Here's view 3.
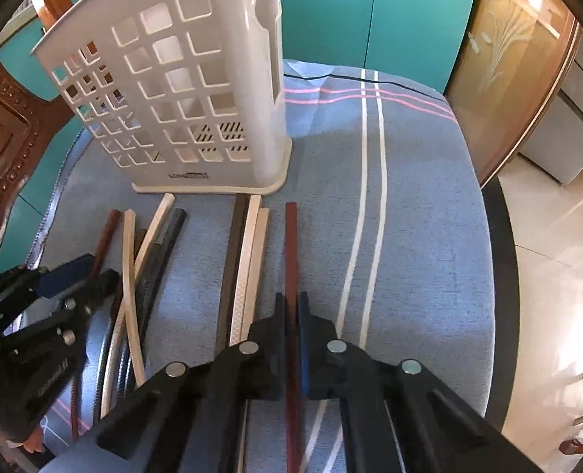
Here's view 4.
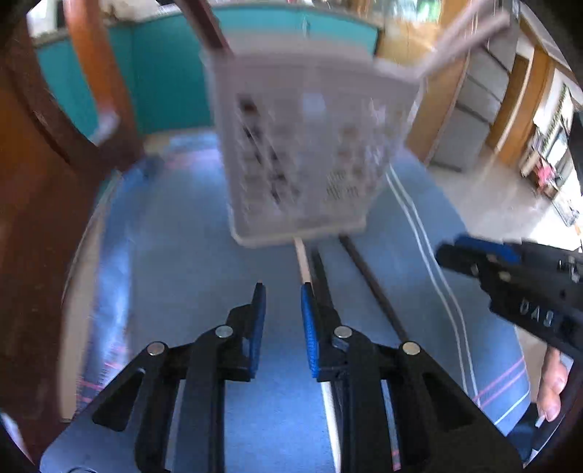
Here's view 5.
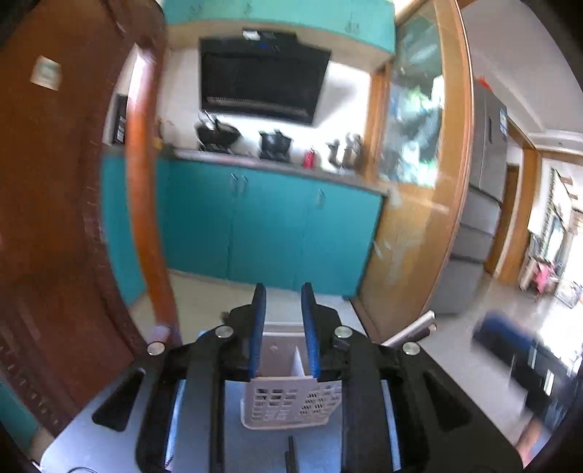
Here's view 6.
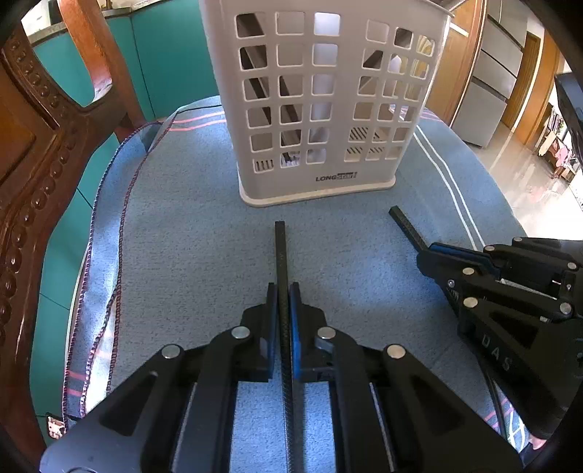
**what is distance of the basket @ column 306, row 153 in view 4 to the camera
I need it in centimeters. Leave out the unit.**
13.8

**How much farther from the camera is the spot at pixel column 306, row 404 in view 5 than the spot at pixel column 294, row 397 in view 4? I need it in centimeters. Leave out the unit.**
10.1

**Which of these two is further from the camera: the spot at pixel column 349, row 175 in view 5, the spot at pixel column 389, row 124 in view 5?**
spot at pixel column 349, row 175 in view 5

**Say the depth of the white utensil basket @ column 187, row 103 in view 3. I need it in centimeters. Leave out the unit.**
10.3

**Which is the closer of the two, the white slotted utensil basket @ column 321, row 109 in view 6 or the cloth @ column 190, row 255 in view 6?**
white slotted utensil basket

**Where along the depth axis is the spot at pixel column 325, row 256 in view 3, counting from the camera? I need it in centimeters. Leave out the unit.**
13.8

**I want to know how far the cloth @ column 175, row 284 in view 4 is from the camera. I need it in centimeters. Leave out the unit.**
16.2

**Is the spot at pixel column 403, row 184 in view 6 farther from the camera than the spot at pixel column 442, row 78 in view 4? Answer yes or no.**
no

